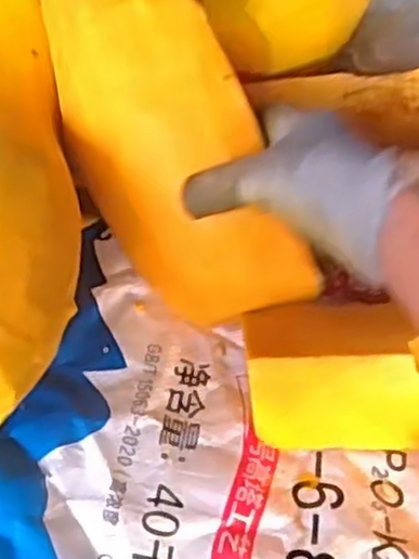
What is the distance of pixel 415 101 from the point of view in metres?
0.61

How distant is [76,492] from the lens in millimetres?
431

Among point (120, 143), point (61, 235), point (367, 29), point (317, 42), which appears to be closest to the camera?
point (61, 235)

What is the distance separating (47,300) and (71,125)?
16.2 centimetres

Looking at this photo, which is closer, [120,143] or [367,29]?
[120,143]

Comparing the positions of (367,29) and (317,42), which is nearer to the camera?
(317,42)

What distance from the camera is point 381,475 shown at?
0.47 m

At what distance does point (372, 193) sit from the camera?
0.40 metres

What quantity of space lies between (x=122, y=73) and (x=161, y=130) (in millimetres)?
43

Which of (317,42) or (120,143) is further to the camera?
(317,42)

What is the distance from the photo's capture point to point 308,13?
60.7 cm

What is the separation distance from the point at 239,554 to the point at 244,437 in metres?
0.08

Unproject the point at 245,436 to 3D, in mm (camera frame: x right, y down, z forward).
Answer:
(22, 94, 468)

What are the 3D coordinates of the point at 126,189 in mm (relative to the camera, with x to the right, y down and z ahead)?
(-51, -53, 490)

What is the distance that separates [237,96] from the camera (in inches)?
18.49

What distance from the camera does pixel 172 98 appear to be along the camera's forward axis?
0.47 meters

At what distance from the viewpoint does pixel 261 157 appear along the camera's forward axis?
430mm

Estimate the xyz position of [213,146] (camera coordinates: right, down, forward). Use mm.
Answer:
(1, -72, 467)

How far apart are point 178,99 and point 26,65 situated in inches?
5.65

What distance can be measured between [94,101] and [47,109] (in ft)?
0.19

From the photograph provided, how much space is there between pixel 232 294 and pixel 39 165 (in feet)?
0.44

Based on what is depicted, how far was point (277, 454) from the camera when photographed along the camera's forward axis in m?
0.46

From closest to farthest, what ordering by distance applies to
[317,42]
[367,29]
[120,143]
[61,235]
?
[61,235] → [120,143] → [317,42] → [367,29]
